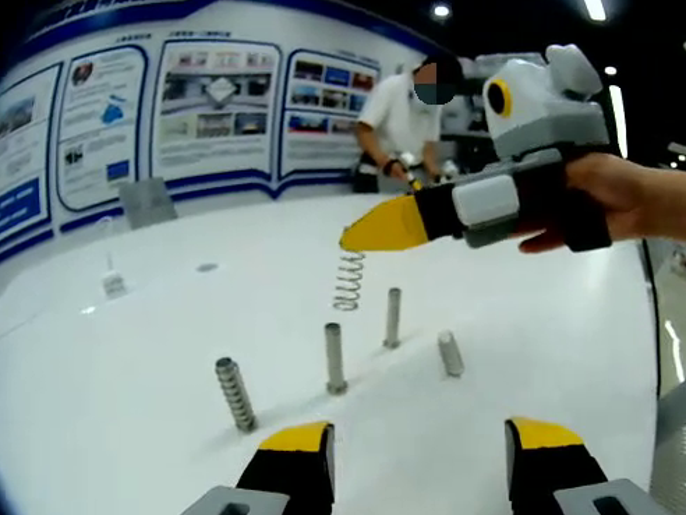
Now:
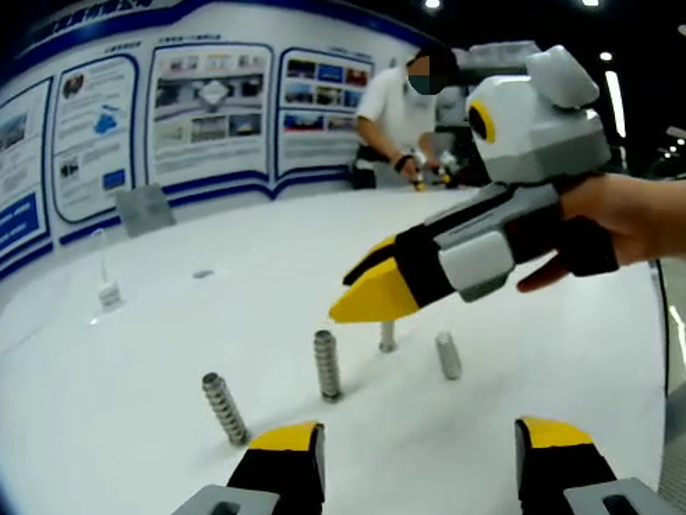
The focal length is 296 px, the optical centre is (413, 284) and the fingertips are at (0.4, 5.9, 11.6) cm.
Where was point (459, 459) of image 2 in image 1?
[459, 453]
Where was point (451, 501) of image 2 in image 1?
[450, 495]
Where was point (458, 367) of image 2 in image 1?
[459, 364]
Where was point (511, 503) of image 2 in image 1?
[502, 503]
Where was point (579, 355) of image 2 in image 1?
[573, 357]
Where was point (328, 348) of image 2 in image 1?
[336, 340]
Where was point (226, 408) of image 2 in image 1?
[237, 393]
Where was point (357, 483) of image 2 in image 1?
[361, 478]
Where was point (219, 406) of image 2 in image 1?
[230, 391]
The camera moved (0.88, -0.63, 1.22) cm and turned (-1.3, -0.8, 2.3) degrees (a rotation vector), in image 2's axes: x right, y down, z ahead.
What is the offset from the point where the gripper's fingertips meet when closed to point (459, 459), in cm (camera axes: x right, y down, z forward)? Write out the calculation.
In image 1: (459, 453)
Lens distortion: too large to triangulate
Depth by eye ~ 16.4 cm
Right of the camera ~ 2.9 cm
Down from the camera ~ 11.2 cm
Offset = (right, down, depth) - fingertips = (2.9, 11.2, 16.4) - (0.4, 5.9, 11.6) = (2.5, 5.3, 4.8) cm
Would the fingertips close on that exact spot? no
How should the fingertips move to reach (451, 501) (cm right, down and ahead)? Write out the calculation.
In image 1: (450, 495)
Lens distortion: too large to triangulate
Depth by eye ~ 13.6 cm
Right of the camera ~ 2.1 cm
Down from the camera ~ 12.5 cm
Offset = (right, down, depth) - fingertips = (2.1, 12.5, 13.6) - (0.4, 5.9, 11.6) = (1.7, 6.6, 2.0) cm
Would the fingertips close on that exact spot? no
